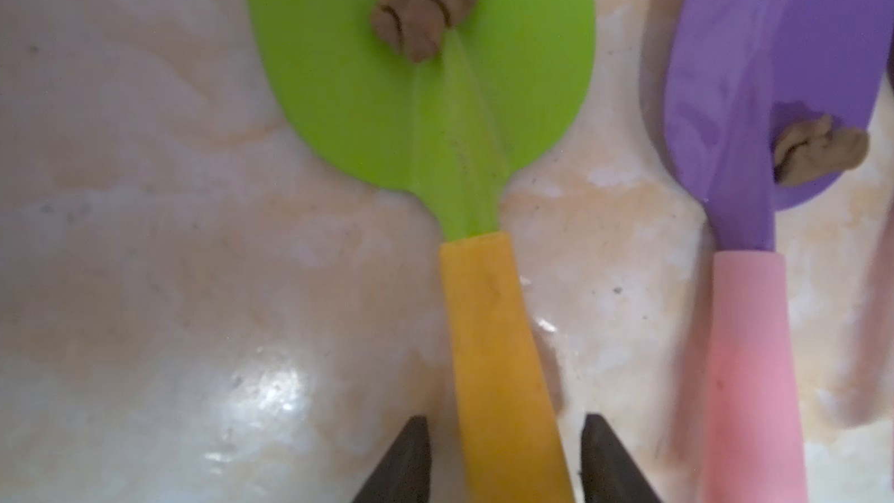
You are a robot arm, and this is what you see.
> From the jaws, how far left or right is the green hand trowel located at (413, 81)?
Should be 2.0 centimetres left.
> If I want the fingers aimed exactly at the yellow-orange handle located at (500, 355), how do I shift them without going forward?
0.1 centimetres left and 3.0 centimetres up.
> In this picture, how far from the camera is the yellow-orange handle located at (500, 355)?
Around 7.7 centimetres.
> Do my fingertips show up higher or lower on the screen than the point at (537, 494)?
In the image, the fingertips appear higher than the point at (537, 494).
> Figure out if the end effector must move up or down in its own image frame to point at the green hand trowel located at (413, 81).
It's up.
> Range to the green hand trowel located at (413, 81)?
8.7 centimetres or so.
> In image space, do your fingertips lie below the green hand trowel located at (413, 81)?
Yes.
